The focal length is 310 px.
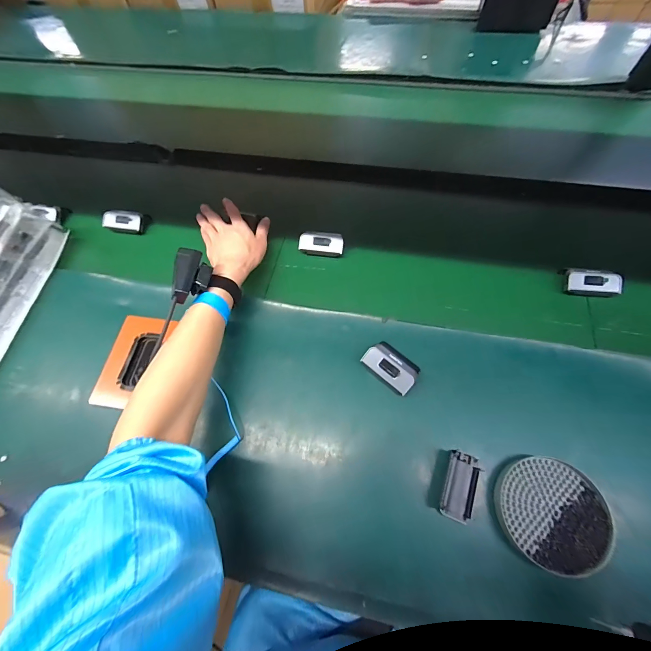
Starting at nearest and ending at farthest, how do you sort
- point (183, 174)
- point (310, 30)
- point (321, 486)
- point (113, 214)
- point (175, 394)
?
point (175, 394)
point (321, 486)
point (113, 214)
point (183, 174)
point (310, 30)

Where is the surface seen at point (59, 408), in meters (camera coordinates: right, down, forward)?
(-0.406, 0.127, 0.467)

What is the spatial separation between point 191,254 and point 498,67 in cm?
88.8

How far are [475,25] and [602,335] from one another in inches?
38.29

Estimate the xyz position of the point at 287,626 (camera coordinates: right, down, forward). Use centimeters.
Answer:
(-5.2, 40.4, 41.0)

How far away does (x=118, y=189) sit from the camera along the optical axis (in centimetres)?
71.3

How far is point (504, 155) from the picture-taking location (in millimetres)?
954

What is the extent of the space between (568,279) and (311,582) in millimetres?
549

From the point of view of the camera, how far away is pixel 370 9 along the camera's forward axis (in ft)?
2.980

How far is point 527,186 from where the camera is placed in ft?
1.864

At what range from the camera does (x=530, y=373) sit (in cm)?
44.6

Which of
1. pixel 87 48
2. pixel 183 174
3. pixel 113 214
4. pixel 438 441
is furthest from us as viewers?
pixel 87 48

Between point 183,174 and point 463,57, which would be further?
point 463,57

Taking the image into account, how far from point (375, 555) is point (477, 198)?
0.622 meters

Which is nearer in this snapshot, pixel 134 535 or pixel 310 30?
pixel 134 535

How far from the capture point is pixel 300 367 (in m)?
0.449

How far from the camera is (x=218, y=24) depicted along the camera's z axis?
1.036 metres

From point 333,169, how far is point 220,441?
0.616 m

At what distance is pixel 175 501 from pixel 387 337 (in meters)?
0.326

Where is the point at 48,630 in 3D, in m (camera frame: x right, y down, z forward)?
(-0.162, 0.178, 0.178)

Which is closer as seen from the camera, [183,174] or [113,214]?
[113,214]

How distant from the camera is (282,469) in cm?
40.3

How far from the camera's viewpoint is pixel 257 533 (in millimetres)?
376
